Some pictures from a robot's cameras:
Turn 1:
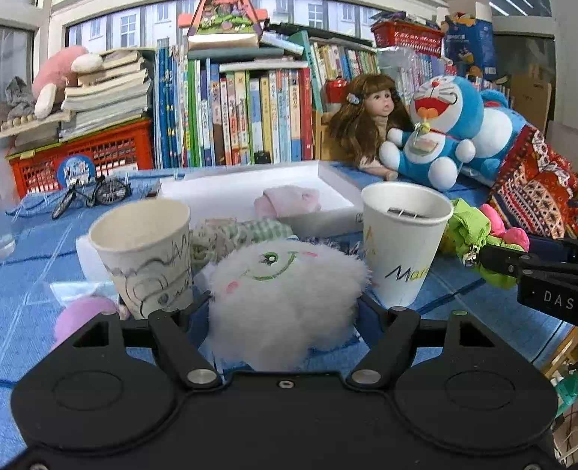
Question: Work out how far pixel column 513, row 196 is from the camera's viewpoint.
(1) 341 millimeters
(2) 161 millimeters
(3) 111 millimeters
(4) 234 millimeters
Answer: 1

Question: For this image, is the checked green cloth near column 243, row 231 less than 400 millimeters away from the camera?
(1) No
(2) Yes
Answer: 2

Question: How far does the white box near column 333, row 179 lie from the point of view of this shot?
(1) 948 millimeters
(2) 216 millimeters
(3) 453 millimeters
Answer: 3

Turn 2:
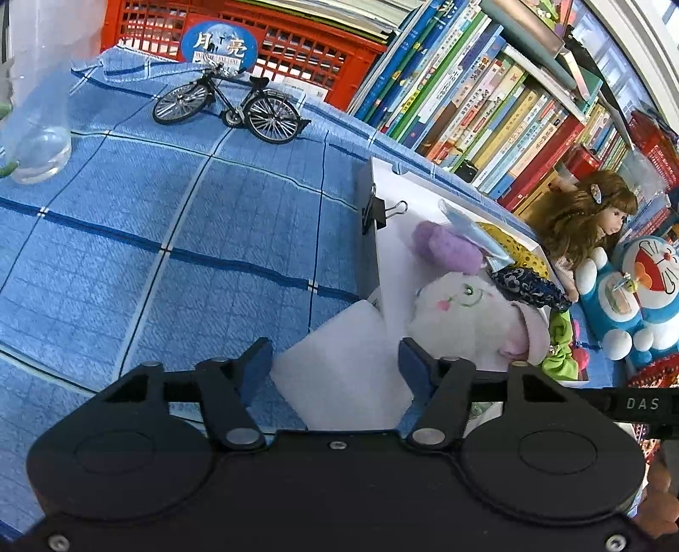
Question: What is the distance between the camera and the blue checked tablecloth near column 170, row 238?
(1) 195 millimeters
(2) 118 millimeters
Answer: 1

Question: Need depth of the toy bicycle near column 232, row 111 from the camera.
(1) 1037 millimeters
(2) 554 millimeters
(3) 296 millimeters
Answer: 3

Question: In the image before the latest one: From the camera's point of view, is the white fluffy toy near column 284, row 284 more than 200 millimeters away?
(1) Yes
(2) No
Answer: 2

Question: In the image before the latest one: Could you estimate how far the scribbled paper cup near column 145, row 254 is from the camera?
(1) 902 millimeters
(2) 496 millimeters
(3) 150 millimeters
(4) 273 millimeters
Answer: 3

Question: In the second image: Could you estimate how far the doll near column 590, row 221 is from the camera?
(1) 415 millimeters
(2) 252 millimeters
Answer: 1

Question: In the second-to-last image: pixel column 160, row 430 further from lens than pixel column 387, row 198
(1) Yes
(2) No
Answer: 2

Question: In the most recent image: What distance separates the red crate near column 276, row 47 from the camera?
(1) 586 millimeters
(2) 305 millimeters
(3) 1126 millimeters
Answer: 2

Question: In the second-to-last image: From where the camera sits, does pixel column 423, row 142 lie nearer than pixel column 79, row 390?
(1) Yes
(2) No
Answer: 2

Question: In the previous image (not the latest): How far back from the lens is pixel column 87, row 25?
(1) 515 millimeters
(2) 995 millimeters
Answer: 1

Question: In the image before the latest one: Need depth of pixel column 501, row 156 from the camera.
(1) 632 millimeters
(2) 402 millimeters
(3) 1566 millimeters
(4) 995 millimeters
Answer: 2

